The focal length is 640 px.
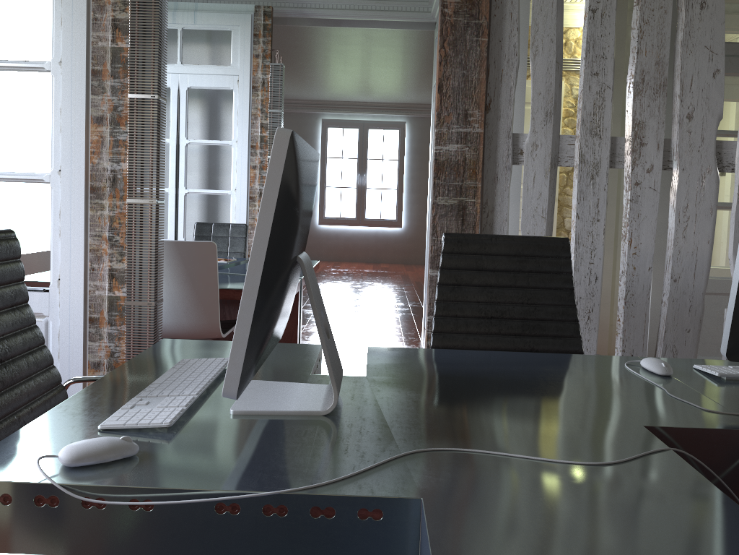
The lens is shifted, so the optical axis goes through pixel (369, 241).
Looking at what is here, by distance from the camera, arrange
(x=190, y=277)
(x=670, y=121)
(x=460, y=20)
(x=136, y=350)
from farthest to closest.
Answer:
(x=670, y=121) → (x=190, y=277) → (x=136, y=350) → (x=460, y=20)

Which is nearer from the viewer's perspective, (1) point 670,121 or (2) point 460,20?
(2) point 460,20

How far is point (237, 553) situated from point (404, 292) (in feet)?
24.2

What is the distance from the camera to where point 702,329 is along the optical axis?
3.97 meters

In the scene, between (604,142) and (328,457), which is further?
(604,142)

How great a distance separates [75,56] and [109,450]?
201 centimetres

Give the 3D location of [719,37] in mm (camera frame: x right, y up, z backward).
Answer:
(1298, 754, -2367)

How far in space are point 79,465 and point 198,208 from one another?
5278 mm

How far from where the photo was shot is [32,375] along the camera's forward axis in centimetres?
140

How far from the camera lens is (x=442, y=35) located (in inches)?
92.0

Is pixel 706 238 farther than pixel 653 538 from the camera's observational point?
Yes

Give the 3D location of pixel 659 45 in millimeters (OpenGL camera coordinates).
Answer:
(1075, 728, -2371)

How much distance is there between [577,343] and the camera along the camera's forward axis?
202 cm

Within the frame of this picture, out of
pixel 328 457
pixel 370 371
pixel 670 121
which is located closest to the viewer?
pixel 328 457

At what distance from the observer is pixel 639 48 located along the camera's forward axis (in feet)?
7.78

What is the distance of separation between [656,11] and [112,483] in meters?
2.38

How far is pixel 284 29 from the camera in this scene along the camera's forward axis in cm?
709

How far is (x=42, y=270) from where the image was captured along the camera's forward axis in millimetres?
2533

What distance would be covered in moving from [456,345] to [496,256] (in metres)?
0.32

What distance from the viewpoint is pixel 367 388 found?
1.30 metres

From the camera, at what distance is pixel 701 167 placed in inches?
94.3

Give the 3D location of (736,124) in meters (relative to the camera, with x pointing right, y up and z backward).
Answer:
(3.40, 1.08, -5.92)

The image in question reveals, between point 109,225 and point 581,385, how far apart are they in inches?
73.7
